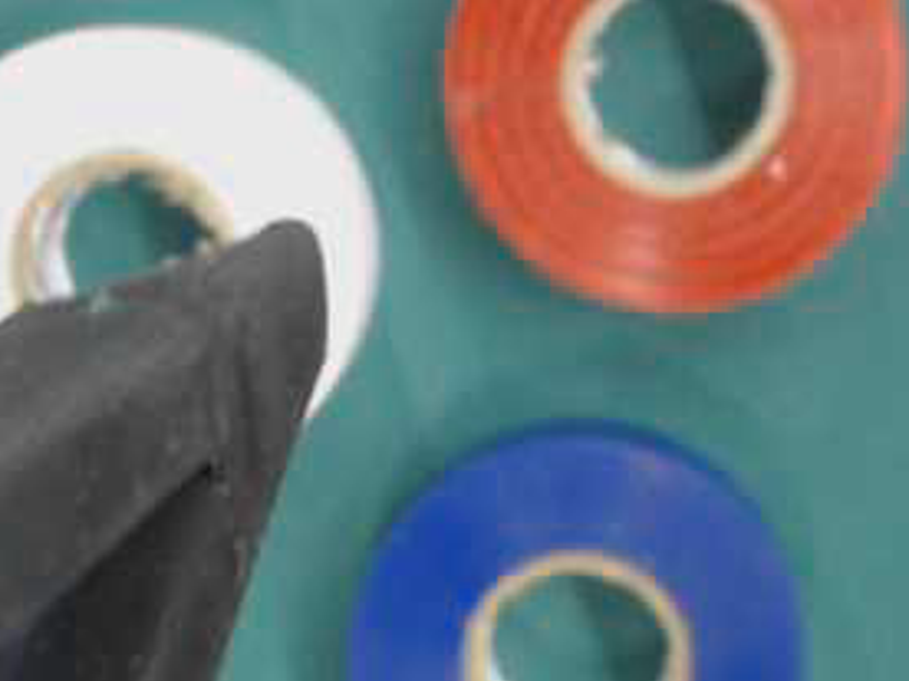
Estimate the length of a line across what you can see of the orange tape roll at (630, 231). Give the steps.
Actual size ≈ 7.4 cm
Edge pixels: (446, 80), (904, 80)
Apparent size = 904 - 446 = 458 px
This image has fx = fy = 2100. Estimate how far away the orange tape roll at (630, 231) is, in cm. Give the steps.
Depth = focal length · actual size / apparent size = 2100 · 7.4 / 458 = 33.9 cm
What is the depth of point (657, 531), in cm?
34.8
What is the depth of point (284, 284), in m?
0.15
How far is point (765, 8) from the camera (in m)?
0.34
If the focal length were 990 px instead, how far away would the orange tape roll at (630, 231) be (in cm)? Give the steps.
Depth = focal length · actual size / apparent size = 990 · 7.4 / 458 = 16.0 cm
